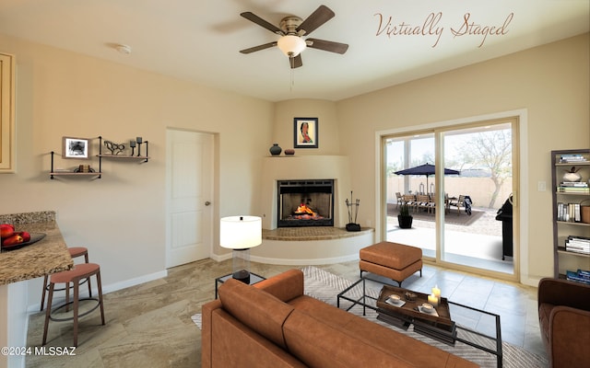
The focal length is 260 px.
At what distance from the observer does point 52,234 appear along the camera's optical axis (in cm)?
228

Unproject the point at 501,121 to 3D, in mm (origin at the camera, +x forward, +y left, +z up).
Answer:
(3436, -2756, 832)

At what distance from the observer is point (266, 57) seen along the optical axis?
3211 millimetres

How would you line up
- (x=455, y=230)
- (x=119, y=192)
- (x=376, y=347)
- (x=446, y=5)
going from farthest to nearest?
(x=455, y=230), (x=119, y=192), (x=446, y=5), (x=376, y=347)

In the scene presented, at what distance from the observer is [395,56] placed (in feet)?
10.6

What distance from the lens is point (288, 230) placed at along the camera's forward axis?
4.60 metres

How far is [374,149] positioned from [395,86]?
110cm

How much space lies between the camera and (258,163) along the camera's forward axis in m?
4.93

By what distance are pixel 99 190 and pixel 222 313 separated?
8.82ft

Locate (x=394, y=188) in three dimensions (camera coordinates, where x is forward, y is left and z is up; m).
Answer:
(4.60, -1.77, -0.07)

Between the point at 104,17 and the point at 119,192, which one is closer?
the point at 104,17

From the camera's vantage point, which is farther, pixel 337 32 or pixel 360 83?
pixel 360 83

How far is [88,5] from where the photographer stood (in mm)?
2248

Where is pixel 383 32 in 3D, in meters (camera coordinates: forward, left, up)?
(2.67, -0.92, 1.58)

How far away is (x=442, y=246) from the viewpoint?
3980 millimetres

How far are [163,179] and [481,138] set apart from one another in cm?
461

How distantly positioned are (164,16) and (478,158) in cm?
426

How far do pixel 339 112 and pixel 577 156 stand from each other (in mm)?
3383

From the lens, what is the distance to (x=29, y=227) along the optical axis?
257 centimetres

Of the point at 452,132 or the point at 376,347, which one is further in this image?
the point at 452,132

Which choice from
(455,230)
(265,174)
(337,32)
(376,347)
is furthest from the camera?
(265,174)

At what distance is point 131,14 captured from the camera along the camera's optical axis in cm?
236

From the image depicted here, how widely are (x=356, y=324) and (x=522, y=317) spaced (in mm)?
2017
